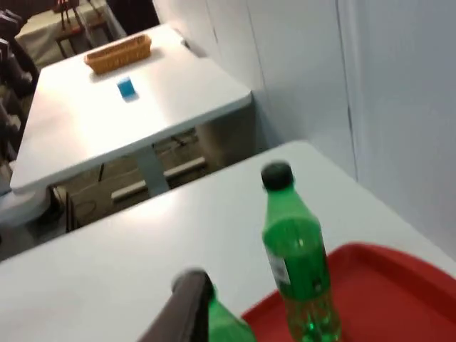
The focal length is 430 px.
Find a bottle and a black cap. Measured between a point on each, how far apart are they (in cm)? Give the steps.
Bottle: at (292, 233), depth ≈ 41.0 cm
Black cap: at (278, 177), depth ≈ 39.4 cm
Difference across the image ≈ 5.5 cm
Depth difference = 41.0 - 39.4 = 1.6 cm
Straight-line distance = sqrt(difference across the image^2 + depth difference^2) = sqrt(5.5^2 + 1.6^2) = 5.7 cm
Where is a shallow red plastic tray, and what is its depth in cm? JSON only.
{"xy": [393, 297], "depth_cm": 56.0}
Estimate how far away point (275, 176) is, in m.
0.396
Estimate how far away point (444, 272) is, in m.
0.542
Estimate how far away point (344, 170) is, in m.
0.812
